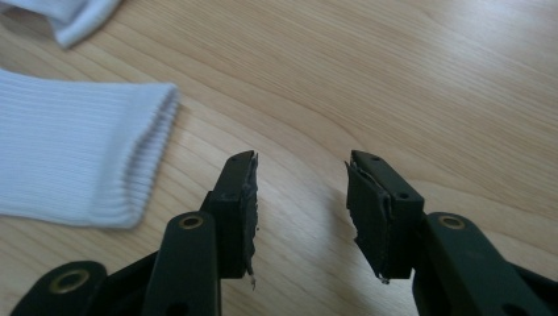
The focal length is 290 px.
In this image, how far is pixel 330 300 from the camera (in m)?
0.108

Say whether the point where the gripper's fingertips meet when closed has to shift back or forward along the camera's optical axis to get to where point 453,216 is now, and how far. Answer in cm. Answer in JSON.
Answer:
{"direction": "back", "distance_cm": 4.3}

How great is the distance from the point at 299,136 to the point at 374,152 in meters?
0.036

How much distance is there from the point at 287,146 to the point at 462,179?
80mm

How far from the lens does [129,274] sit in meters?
0.060

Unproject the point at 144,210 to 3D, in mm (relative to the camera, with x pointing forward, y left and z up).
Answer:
(124, 59, -23)

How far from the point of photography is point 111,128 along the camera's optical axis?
0.134 metres

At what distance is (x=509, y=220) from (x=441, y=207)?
1.10 inches

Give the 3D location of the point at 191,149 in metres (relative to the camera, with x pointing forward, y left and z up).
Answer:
(0.136, 0.041, 0.004)

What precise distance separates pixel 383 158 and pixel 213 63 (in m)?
0.103

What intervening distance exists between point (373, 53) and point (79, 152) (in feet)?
0.517

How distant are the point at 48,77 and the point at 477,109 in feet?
0.750

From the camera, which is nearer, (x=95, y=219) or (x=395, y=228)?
(x=395, y=228)

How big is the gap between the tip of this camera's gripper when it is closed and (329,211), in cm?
2.3

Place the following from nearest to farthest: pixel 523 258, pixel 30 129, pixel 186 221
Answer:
pixel 186 221 → pixel 523 258 → pixel 30 129

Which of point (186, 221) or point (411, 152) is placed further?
point (411, 152)

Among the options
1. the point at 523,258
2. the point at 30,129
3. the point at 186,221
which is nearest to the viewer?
the point at 186,221

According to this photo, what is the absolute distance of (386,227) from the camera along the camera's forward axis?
72 millimetres

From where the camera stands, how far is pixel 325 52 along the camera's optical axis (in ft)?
0.524

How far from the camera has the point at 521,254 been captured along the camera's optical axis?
11.4 cm

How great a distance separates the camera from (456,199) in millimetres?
123

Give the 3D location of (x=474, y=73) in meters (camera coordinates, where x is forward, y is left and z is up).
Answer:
(0.152, -0.105, 0.045)

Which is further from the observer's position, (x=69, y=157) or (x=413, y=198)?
(x=69, y=157)

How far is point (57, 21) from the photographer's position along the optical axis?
0.162 m

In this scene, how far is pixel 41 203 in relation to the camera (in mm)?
124

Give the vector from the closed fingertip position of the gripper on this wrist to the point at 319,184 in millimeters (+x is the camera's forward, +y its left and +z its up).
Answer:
(15, -9, -6)

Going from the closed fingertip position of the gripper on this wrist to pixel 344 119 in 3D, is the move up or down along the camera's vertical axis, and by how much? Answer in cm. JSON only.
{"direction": "up", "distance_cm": 2.6}
